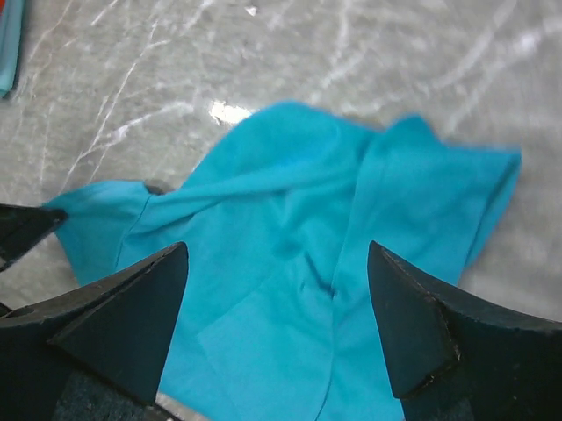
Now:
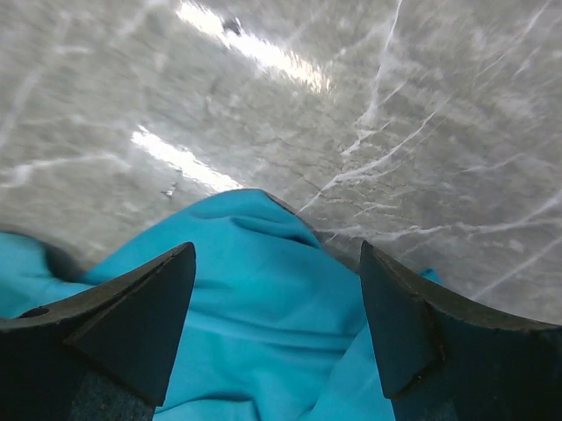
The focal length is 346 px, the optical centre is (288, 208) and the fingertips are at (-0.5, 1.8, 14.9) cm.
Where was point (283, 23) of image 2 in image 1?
out of view
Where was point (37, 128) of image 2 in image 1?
[132, 99]
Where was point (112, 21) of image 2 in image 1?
[181, 20]
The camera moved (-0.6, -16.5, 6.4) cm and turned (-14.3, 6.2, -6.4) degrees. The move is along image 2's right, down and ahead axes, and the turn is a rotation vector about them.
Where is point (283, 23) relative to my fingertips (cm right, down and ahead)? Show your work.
In image 1: out of view, so can't triangulate
Depth ≈ 19.1 cm
Right of the camera ≈ -0.3 cm
Down from the camera ≈ -10.4 cm
From the fingertips = (right, down, depth) - fingertips = (-0.3, -10.4, 19.1) - (-0.5, 1.8, 14.9) = (0.2, -12.2, 4.2) cm
If I closed now, would that point be between the fingertips? no
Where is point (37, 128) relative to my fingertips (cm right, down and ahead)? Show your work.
In image 1: (132, 99)
Lens distortion: small
Without the rotation = (132, 99) rotated by (14.3, -6.2, 6.4) degrees = (81, -41)
Parallax in y = -41 - 128 = -169 px
Pixels from centre = -41 - 208 = -249 px
Depth = (focal length × move down - pixels from centre × move ahead) / parallax = (346 × (-16.5) - (-249) × 6.4) / (-169) = (-5709 - (-1593.6)) / (-169) = -4115.4 / (-169) = 24.4 cm
Right of the camera ≈ -18.0 cm
Down from the camera ≈ -5.8 cm
From the fingertips = (right, down, depth) - fingertips = (-18.0, -5.8, 24.4) - (-0.5, 1.8, 14.9) = (-17.5, -7.6, 9.5) cm
If I closed now, would that point be between the fingertips? no
